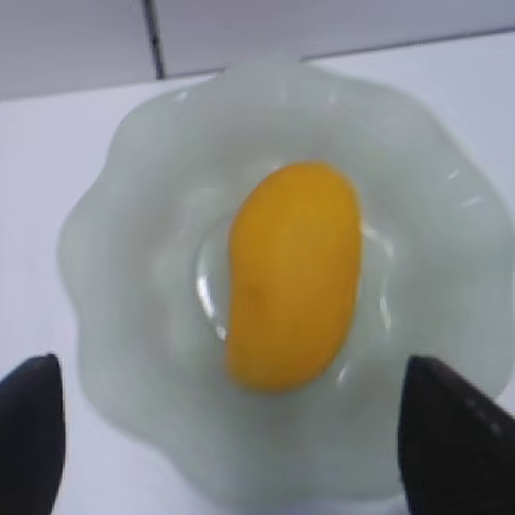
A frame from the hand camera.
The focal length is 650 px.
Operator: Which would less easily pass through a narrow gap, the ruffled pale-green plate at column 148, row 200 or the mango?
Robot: the ruffled pale-green plate
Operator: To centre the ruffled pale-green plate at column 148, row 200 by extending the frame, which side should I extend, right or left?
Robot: left
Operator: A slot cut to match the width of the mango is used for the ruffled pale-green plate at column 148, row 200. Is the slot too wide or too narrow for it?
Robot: too narrow
